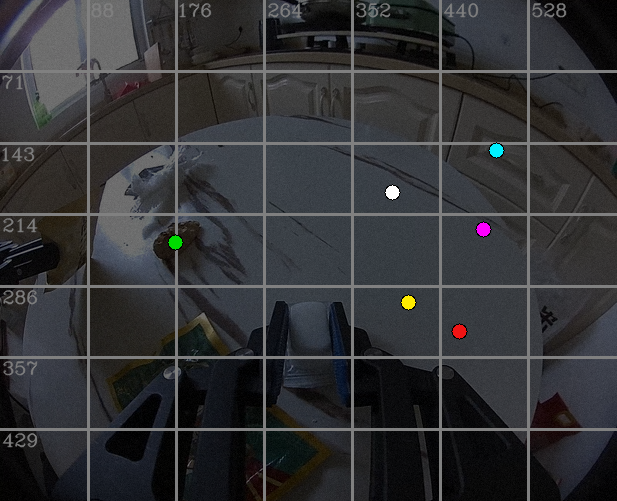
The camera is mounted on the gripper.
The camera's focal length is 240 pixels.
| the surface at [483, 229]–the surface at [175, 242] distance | 0.259 m |
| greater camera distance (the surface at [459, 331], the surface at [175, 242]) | the surface at [175, 242] |
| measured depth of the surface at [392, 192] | 0.203 m |
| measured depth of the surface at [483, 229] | 0.169 m |
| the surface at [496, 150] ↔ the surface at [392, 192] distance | 0.476 m |
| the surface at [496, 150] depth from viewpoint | 0.405 m |
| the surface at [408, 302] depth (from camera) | 0.134 m |
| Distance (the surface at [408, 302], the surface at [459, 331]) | 0.040 m |
